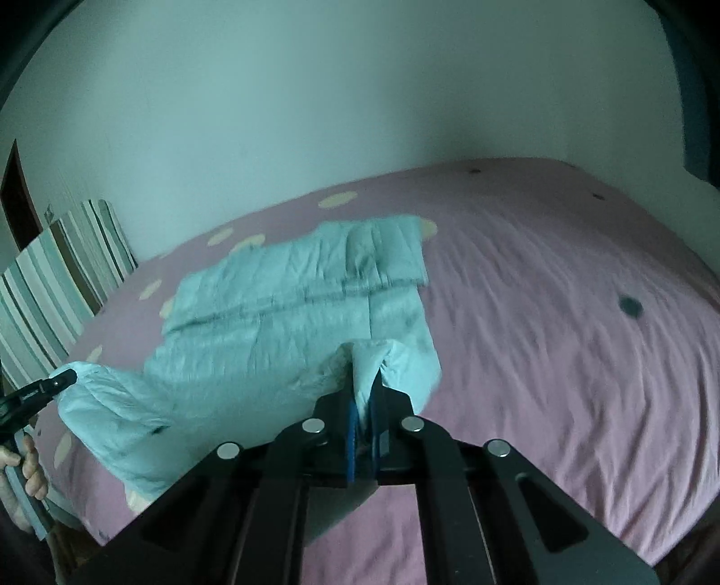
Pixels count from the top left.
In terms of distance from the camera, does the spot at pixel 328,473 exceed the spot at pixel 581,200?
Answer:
no
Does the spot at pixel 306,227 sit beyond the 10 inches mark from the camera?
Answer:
yes
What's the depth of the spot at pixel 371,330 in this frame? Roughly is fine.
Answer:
12 inches
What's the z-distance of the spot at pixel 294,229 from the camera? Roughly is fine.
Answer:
25 inches
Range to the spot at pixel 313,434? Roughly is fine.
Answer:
3 inches
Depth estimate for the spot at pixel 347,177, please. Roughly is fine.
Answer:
33 inches
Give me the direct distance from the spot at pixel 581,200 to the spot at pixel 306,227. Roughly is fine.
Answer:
27 inches
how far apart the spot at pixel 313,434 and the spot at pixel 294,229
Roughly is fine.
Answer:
25 inches
